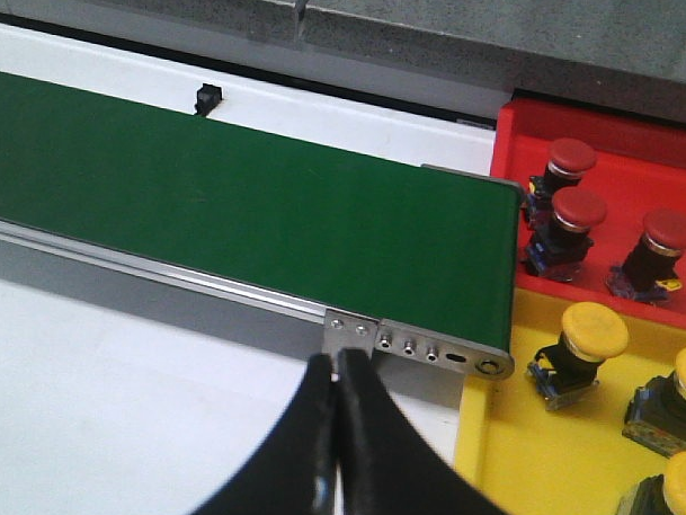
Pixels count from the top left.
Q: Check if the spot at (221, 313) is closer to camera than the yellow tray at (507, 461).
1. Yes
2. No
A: 2
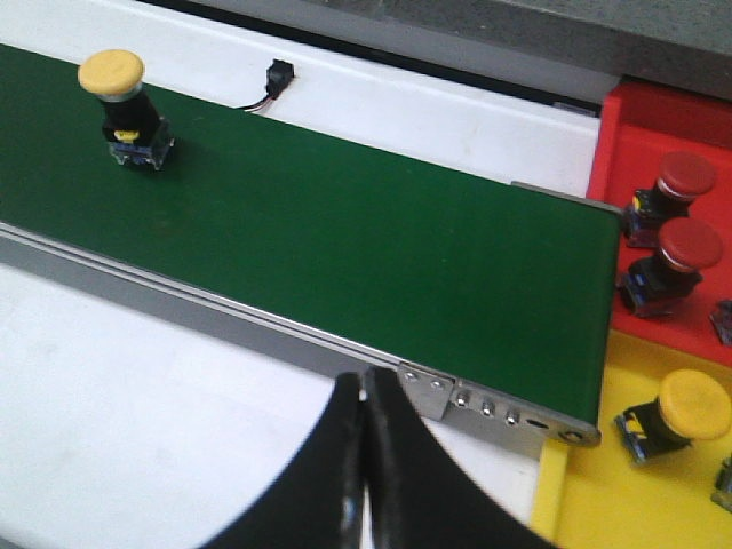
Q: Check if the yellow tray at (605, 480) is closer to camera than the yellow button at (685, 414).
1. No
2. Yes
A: 1
